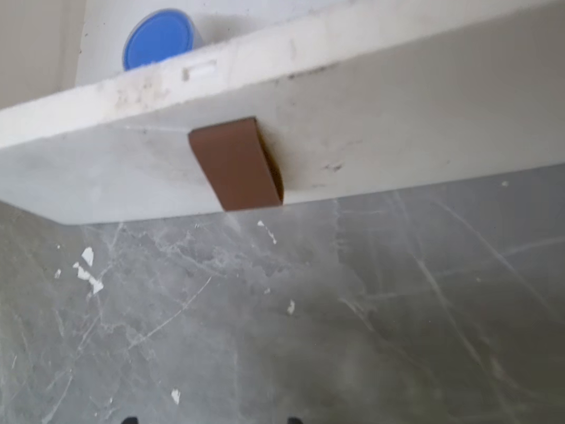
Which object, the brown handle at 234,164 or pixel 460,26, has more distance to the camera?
The brown handle at 234,164 is deeper.
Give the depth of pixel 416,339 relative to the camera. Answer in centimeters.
13.3 centimeters or so.
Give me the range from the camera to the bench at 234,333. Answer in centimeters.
The bench at 234,333 sits about 14.2 centimeters away.
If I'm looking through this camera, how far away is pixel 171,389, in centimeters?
Pixel 171,389 sits about 13.8 centimeters away.
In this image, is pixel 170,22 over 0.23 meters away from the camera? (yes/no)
no
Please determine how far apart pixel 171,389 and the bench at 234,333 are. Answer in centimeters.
It's about 3.5 centimeters.
